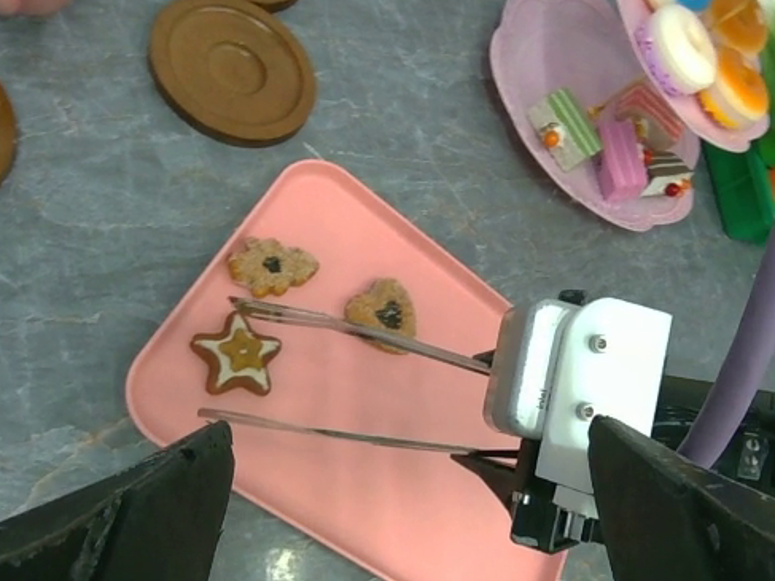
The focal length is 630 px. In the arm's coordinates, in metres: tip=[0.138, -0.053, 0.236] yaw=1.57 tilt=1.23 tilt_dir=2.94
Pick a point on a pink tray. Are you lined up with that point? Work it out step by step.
Pink tray: pixel (403, 513)
Where the gripper would land if it went straight down: (205, 504)
Offset right in the picture ~ 0.122 m
Offset up in the picture ~ -0.001 m
Picture right, in the arm's axes = (cos(yaw), sin(yaw)) = (cos(1.57), sin(1.57)) = (0.001, 1.000)
Picture up, in the arm's axes = (-sin(yaw), cos(yaw)) = (-1.000, 0.001)
Move = offset right * picture right + offset up * picture up = 0.122 * (0.001, 1.000) + (-0.001) * (-1.000, 0.001) = (0.001, 0.122) m
New position = tip + move = (0.138, -0.053) + (0.001, 0.122) = (0.139, 0.069) m
Length of the move = sqrt(0.001**2 + 0.122**2) = 0.122 m
Lined up (within 0.02 m)? 0.122 >= 0.02, so no
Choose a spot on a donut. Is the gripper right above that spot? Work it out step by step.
Donut: pixel (672, 40)
Where the gripper would land if it went straight down: (205, 504)
Offset right in the picture ~ 0.269 m
Offset up in the picture ~ 0.332 m
Picture right, in the arm's axes = (cos(yaw), sin(yaw)) = (cos(1.57), sin(1.57)) = (0.001, 1.000)
Picture up, in the arm's axes = (-sin(yaw), cos(yaw)) = (-1.000, 0.001)
Move = offset right * picture right + offset up * picture up = 0.269 * (0.001, 1.000) + 0.332 * (-1.000, 0.001) = (-0.332, 0.269) m
New position = tip + move = (0.138, -0.053) + (-0.332, 0.269) = (-0.194, 0.216) m
Length of the move = sqrt((-0.332)**2 + 0.269**2) = 0.427 m
Lined up (within 0.02 m)? 0.427 >= 0.02, so no
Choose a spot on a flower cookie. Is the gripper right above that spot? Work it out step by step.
Flower cookie: pixel (266, 266)
Where the gripper would land if it went straight down: (205, 504)
Offset right in the picture ~ 0.020 m
Offset up in the picture ~ 0.143 m
Picture right, in the arm's axes = (cos(yaw), sin(yaw)) = (cos(1.57), sin(1.57)) = (0.001, 1.000)
Picture up, in the arm's axes = (-sin(yaw), cos(yaw)) = (-1.000, 0.001)
Move = offset right * picture right + offset up * picture up = 0.020 * (0.001, 1.000) + 0.143 * (-1.000, 0.001) = (-0.143, 0.020) m
New position = tip + move = (0.138, -0.053) + (-0.143, 0.020) = (-0.005, -0.033) m
Length of the move = sqrt((-0.143)**2 + 0.020**2) = 0.144 m
Lined up (within 0.02 m)? 0.144 >= 0.02, so no
